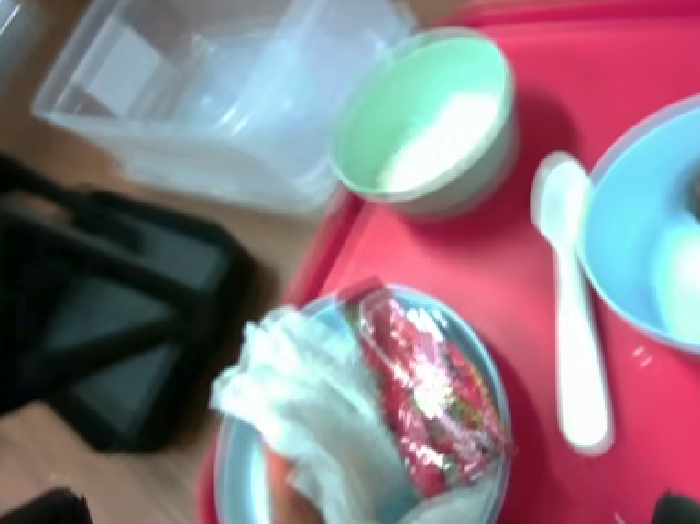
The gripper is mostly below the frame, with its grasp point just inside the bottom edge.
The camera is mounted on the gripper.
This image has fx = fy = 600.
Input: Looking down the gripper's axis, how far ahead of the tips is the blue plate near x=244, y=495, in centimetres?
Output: ~20.6 cm
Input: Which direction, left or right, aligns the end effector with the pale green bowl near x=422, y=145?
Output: Right
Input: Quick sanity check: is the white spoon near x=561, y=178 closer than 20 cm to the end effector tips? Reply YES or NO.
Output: NO
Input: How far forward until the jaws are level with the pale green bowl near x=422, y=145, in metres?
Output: ~0.336 m
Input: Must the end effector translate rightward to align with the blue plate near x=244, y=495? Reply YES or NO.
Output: NO
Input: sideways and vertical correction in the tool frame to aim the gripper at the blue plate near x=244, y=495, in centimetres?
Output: 7.5 cm left and 18.4 cm down
